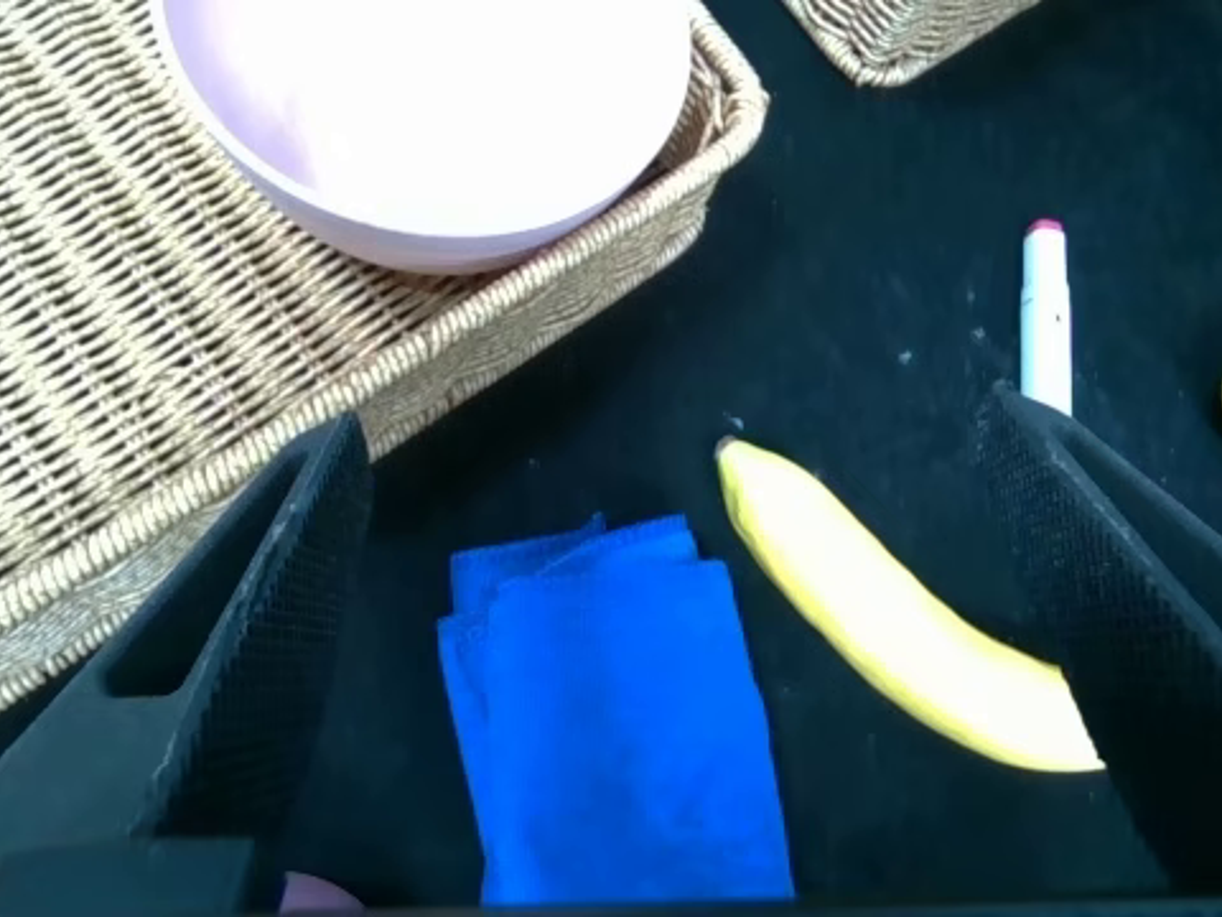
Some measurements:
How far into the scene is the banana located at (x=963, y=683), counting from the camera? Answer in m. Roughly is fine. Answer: Close to 0.26 meters.
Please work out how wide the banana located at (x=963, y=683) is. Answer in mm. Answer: 34 millimeters wide.
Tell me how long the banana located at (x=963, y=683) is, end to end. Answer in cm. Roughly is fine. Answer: Roughly 15 centimeters.
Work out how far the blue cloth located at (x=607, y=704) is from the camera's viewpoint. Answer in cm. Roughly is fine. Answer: Its depth is about 23 centimeters.
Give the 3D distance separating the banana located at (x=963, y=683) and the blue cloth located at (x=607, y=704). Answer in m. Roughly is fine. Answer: It's about 0.12 meters.
